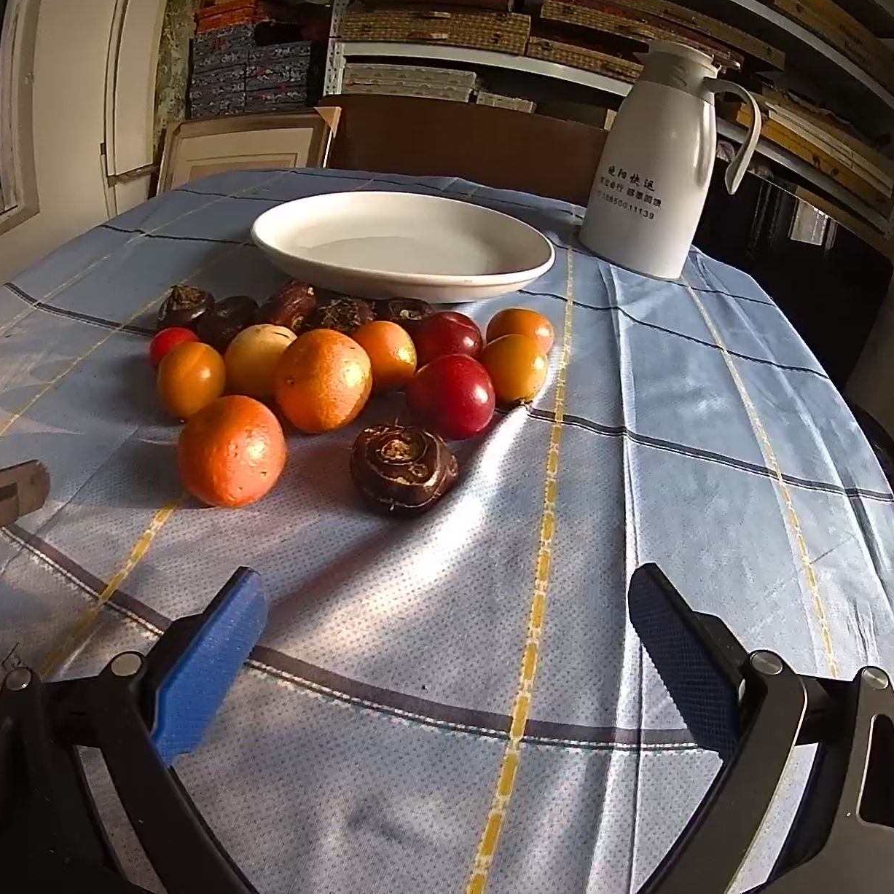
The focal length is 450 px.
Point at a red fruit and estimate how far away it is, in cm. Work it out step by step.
Position in the image: (449, 392)
Edges: (433, 361), (471, 436)
Apparent span = sqrt((471 - 433)^2 + (436 - 361)^2) = 84 px
Real span: about 3.8 cm
Distance = focal length * real span / apparent span = 450 * 3.8 / 84 = 20.4 cm
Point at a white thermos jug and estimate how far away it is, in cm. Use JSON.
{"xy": [651, 181], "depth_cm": 39.3}
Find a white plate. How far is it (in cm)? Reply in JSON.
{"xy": [376, 244], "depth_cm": 38.2}
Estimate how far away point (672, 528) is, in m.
0.19
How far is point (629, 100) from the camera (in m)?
0.38
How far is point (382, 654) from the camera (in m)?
0.13
